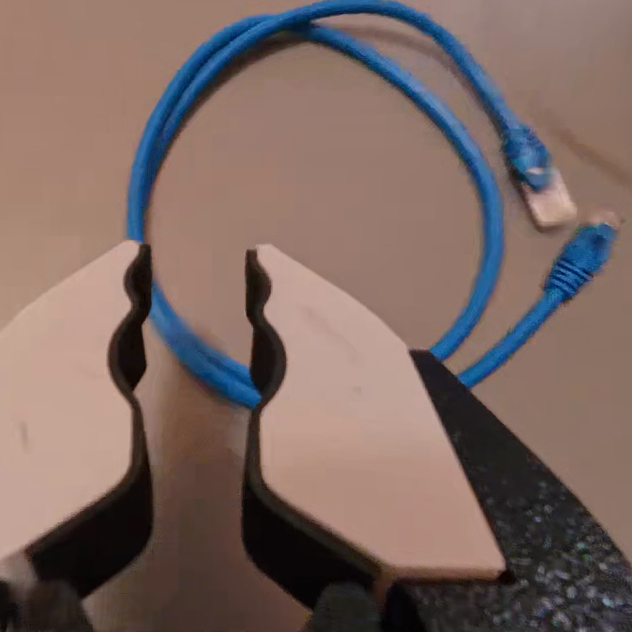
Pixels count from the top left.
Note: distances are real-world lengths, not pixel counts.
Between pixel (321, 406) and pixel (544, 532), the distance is 3.0 centimeters.
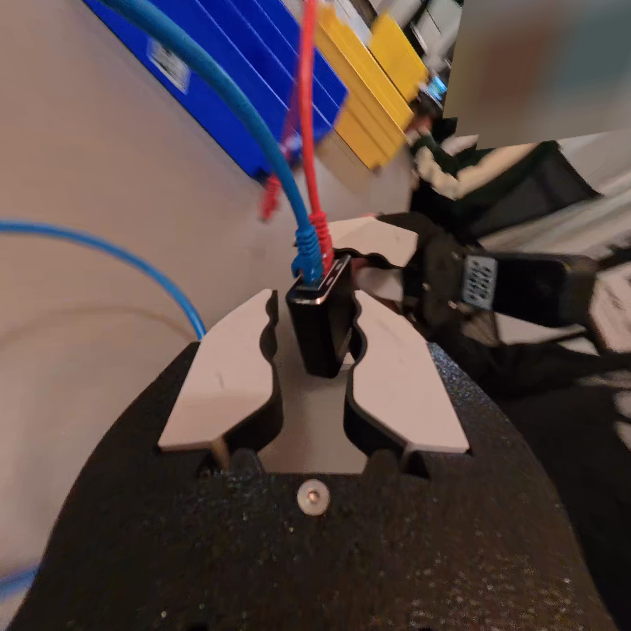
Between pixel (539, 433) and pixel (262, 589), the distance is 35.5 centimeters.
